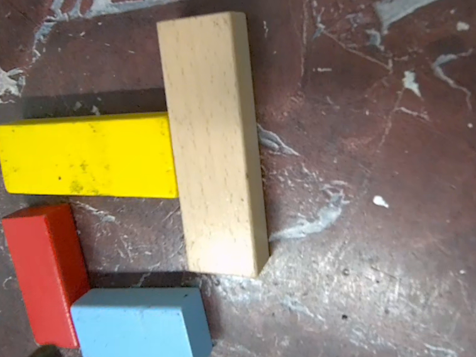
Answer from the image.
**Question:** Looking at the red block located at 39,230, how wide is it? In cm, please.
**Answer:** About 3.1 centimetres.

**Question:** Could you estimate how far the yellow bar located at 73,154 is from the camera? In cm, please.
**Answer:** About 17.5 centimetres.

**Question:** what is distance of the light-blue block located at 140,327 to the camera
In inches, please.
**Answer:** About 7.1 inches.

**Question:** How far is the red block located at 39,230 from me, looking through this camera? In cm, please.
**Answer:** About 19.0 centimetres.

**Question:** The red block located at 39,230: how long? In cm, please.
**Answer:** About 6.3 centimetres.

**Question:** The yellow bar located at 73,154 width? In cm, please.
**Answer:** About 3.1 centimetres.

